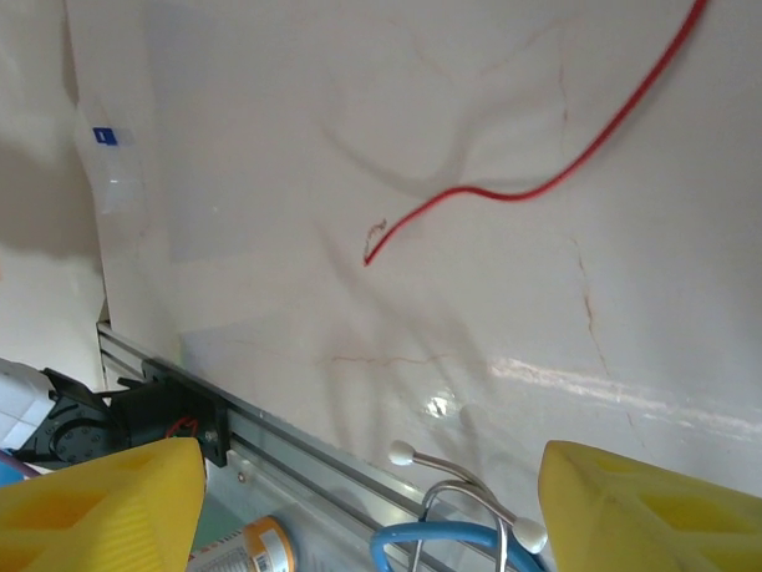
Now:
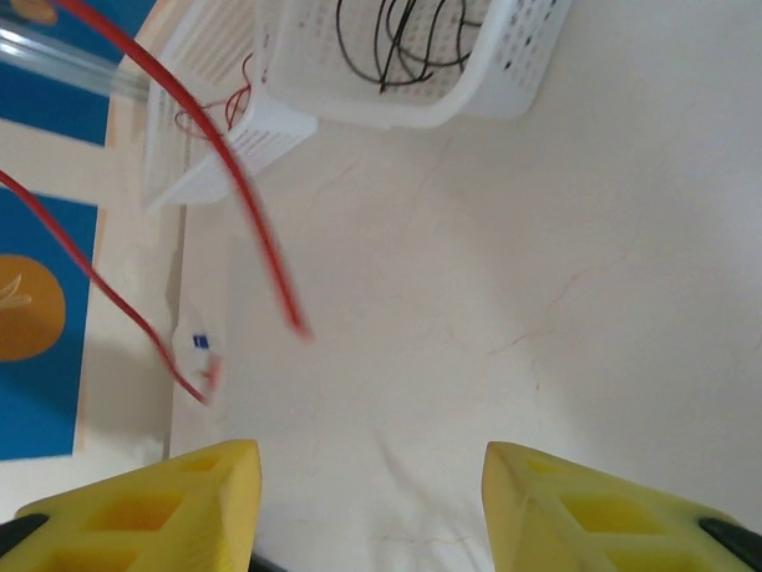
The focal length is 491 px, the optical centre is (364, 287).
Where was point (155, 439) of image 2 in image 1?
[86, 260]
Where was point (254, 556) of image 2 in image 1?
[198, 379]
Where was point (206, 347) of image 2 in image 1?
[113, 142]
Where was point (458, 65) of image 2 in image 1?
out of view
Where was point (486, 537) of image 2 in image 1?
[469, 355]
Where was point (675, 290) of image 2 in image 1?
out of view
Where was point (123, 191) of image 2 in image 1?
out of view
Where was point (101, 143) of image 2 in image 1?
out of view
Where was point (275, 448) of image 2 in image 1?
[204, 258]
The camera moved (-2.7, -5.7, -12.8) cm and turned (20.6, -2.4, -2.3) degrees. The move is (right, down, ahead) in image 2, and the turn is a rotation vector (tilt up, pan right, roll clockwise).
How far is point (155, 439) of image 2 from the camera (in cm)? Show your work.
Same point in image 1: (86, 260)
Lens distortion: small
Without the rotation = (86, 260) rotated by (-20.6, 2.4, 2.3) degrees = (100, 429)
Disparity in x = 100 - 155 = -55 px
Pixels from centre = 100 - 364 = -264 px
Depth = (focal length * move right - pixels from centre * move ahead) / disparity = (491 * (-2.7) - (-264) * (-12.8)) / (-55) = (-1325.7 - 3379.2) / (-55) = -4704.9 / (-55) = 85.5 cm
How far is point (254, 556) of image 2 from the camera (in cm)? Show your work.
Same point in image 1: (198, 379)
Lens distortion: small
Without the rotation = (198, 379) rotated by (-20.6, 2.4, 2.3) degrees = (191, 574)
Disparity in x = 191 - 254 = -63 px
Pixels from centre = 191 - 364 = -173 px
Depth = (focal length * move right - pixels from centre * move ahead) / disparity = (491 * (-2.7) - (-173) * (-12.8)) / (-63) = (-1325.7 - 2214.4) / (-63) = -3540.1 / (-63) = 56.2 cm
